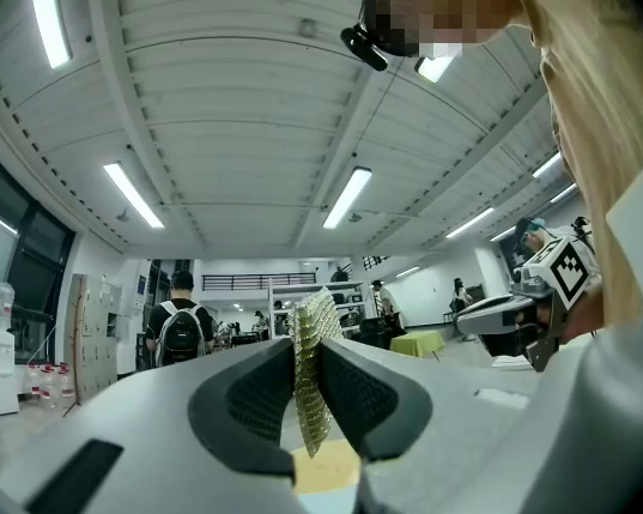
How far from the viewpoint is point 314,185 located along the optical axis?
2398mm

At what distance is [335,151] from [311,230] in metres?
2.02

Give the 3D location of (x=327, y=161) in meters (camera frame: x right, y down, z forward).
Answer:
(0.079, -1.096, 1.920)

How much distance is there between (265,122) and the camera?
143.2 cm

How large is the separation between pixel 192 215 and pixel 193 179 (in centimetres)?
86.3

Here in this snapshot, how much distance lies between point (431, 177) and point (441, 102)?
4.369ft

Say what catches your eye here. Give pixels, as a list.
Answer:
- cloth (309, 370)

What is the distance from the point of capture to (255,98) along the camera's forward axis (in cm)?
118.8

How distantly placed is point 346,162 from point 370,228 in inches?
81.41

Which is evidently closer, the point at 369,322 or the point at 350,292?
the point at 369,322

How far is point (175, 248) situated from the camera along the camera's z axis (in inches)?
124.01

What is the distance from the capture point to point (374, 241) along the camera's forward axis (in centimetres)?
444.4

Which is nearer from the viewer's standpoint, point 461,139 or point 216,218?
point 461,139

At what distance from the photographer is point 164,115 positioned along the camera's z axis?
103.7 centimetres

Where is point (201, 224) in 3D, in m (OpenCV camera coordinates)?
(-2.116, -0.563, 2.795)

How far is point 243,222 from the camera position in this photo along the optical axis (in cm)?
298.2

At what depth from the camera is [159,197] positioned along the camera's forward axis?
1959 mm

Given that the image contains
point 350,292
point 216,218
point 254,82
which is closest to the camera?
point 254,82
